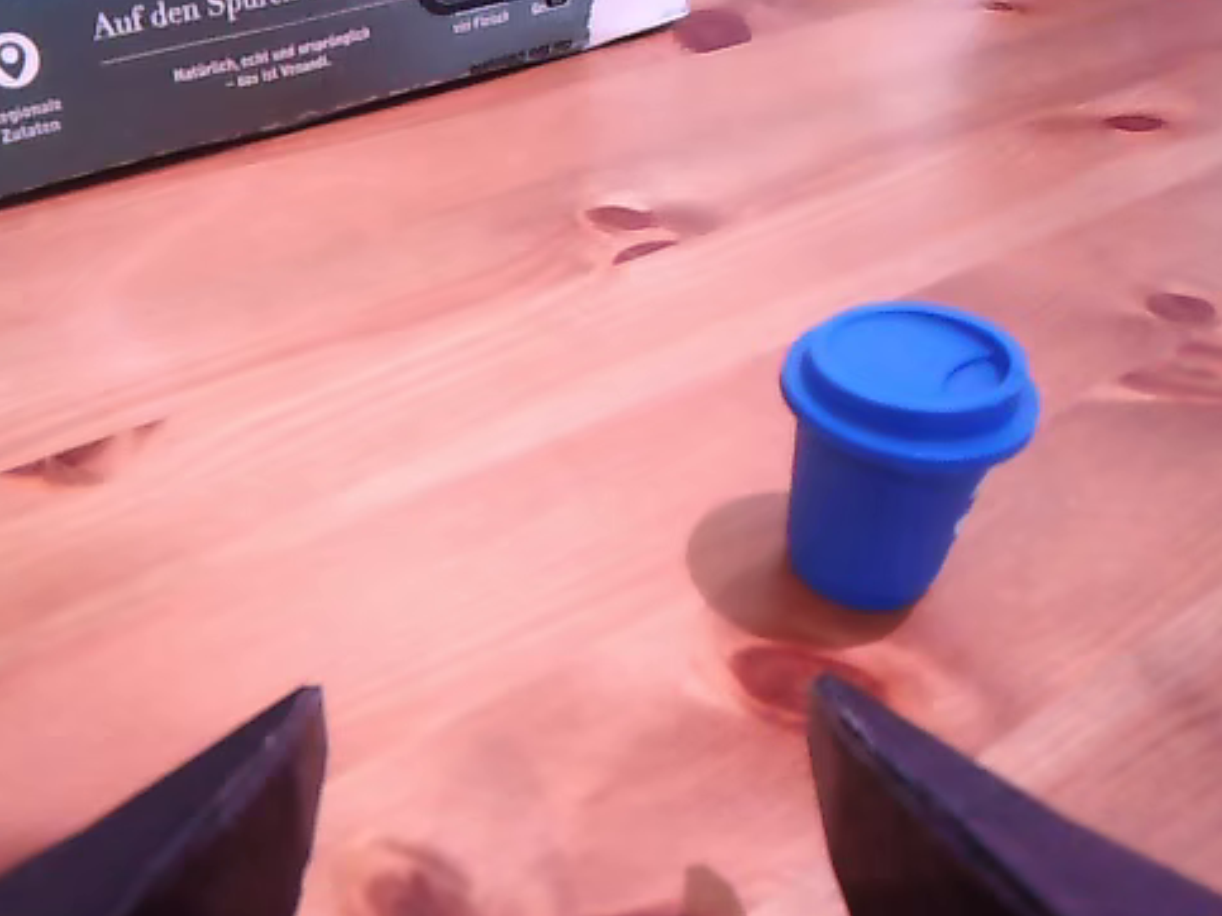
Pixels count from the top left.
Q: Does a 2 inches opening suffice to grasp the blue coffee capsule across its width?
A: yep
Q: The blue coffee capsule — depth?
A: approximately 6.1 inches
